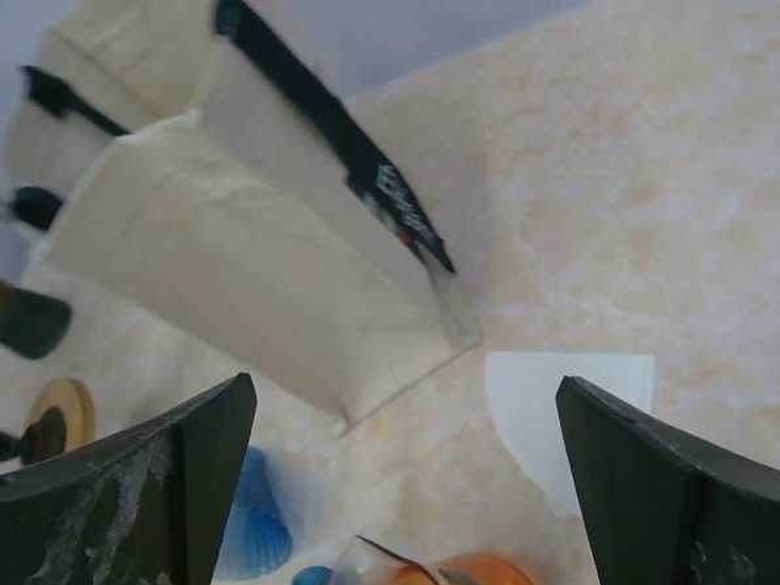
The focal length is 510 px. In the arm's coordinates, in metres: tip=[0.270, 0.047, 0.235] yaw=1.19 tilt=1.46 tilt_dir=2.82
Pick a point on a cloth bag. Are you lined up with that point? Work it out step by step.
Cloth bag: at (249, 216)
Where the gripper would land if lowered straight down: (564, 526)
Offset right in the picture ≈ -0.116 m
Offset up in the picture ≈ 0.141 m
Picture right, in the arm's axes = (cos(yaw), sin(yaw)) = (cos(1.19), sin(1.19)) = (0.372, 0.928)
Picture up, in the arm's axes = (-sin(yaw), cos(yaw)) = (-0.928, 0.372)
Move = offset right · picture right + offset up · picture up = -0.116 · (0.372, 0.928) + 0.141 · (-0.928, 0.372) = (-0.174, -0.055) m
Target = tip + move = (0.270, 0.047) + (-0.174, -0.055) = (0.096, -0.008) m
Distance to move = √((-0.174)² + (-0.055)²) = 0.182 m
Lined up (within 0.02 m)? 0.182 ≥ 0.02, so no
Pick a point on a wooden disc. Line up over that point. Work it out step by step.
Wooden disc: at (66, 393)
Where the gripper would land if lowered straight down: (564, 526)
Offset right in the picture ≈ -0.396 m
Offset up in the picture ≈ 0.123 m
Picture right, in the arm's axes = (cos(yaw), sin(yaw)) = (cos(1.19), sin(1.19)) = (0.372, 0.928)
Picture up, in the arm's axes = (-sin(yaw), cos(yaw)) = (-0.928, 0.372)
Move = offset right · picture right + offset up · picture up = -0.396 · (0.372, 0.928) + 0.123 · (-0.928, 0.372) = (-0.261, -0.322) m
Target = tip + move = (0.270, 0.047) + (-0.261, -0.322) = (0.009, -0.275) m
Distance to move = √((-0.261)² + (-0.322)²) = 0.414 m
Already lined up (within 0.02 m)? 0.414 ≥ 0.02, so no
